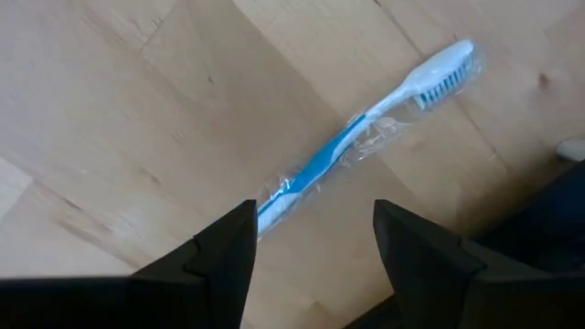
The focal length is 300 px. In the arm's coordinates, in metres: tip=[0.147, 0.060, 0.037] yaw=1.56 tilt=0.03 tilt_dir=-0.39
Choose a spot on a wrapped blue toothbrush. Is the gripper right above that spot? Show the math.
Wrapped blue toothbrush: at (352, 137)
Going straight down, the gripper lands at: (313, 166)
Gap right in the image ≈ 0.019 m
Gap up in the image ≈ 0.014 m
Image right, in the arm's axes = (cos(yaw), sin(yaw)) = (cos(1.56), sin(1.56)) = (0.011, 1.000)
Image up, in the arm's axes = (-sin(yaw), cos(yaw)) = (-1.000, 0.011)
Move = gap right · image right + gap up · image up = 0.019 · (0.011, 1.000) + 0.014 · (-1.000, 0.011) = (-0.014, 0.019) m
Goal = tip + move = (0.147, 0.060) + (-0.014, 0.019) = (0.133, 0.079) m
Distance to move = √((-0.014)² + 0.019²) = 0.024 m
Lined up (within 0.02 m)? 0.024 ≥ 0.02, so no
